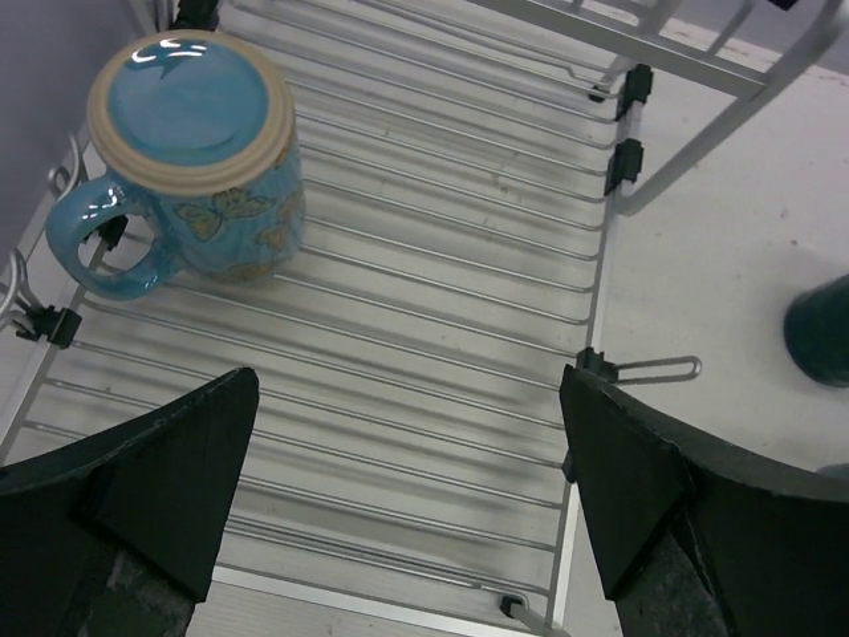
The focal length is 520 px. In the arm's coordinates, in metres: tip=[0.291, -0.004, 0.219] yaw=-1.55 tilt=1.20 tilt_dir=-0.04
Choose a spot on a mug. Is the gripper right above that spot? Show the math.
Mug: pixel (190, 113)
Where the gripper would land: (368, 465)
Error right in the picture ≈ -0.086 m
Error up in the picture ≈ 0.127 m
Picture right, in the arm's axes = (cos(yaw), sin(yaw)) = (cos(-1.55), sin(-1.55)) = (0.021, -1.000)
Picture up, in the arm's axes = (-sin(yaw), cos(yaw)) = (1.000, 0.021)
Move = error right × picture right + error up × picture up = -0.086 × (0.021, -1.000) + 0.127 × (1.000, 0.021) = (0.125, 0.089) m
Target = tip + move = (0.291, -0.004) + (0.125, 0.089) = (0.416, 0.085) m
Length of the move = √(0.125² + 0.089²) = 0.153 m
Lined up (within 0.02 m)? 0.153 ≥ 0.02, so no
